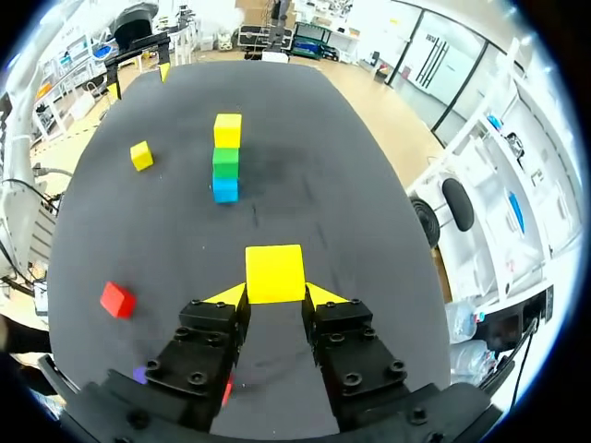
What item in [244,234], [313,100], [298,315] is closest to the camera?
[298,315]

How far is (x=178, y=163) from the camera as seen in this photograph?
26.8cm

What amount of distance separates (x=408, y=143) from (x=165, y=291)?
2.631m

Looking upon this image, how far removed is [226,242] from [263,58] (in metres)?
2.639

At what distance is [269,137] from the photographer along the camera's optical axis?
327 millimetres

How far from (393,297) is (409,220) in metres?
0.148

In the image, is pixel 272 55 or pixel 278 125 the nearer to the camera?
pixel 278 125

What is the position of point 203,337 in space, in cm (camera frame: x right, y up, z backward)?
(-3.2, -4.8, -6.2)

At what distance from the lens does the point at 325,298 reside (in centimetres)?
9.1

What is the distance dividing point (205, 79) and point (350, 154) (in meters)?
0.437

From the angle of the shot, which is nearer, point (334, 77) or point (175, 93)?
point (175, 93)

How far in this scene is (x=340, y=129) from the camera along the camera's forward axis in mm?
382

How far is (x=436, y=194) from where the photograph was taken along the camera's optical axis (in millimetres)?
1124

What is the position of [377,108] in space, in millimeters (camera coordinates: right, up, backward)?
(1325, 1520, -2229)

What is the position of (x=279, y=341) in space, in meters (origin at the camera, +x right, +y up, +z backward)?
(-0.005, -0.139, -0.182)

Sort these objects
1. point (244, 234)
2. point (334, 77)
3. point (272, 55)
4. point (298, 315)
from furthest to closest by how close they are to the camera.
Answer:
1. point (334, 77)
2. point (272, 55)
3. point (244, 234)
4. point (298, 315)

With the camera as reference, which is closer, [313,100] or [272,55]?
[313,100]

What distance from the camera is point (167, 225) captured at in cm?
22.1

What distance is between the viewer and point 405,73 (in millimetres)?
2618

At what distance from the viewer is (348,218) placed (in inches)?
10.83

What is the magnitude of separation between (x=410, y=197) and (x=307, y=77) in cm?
83.9

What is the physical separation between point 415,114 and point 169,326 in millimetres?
3994

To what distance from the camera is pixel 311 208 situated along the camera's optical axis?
0.892ft
